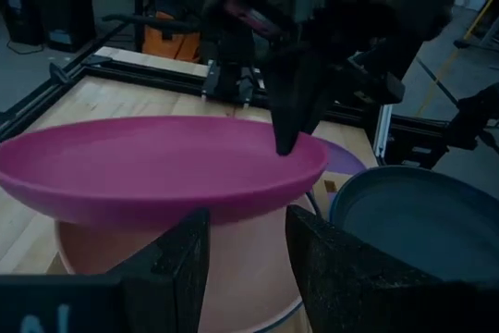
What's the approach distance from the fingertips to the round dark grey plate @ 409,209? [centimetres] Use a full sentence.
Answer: Depth-wise, along the approach, the round dark grey plate @ 409,209 lies in front of the fingers by 14 centimetres.
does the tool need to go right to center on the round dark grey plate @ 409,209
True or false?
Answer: True.
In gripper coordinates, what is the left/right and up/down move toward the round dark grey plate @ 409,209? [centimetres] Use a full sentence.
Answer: The sideways and vertical offset from the gripper's axis to the round dark grey plate @ 409,209 is 15 centimetres to the right and 7 centimetres down.
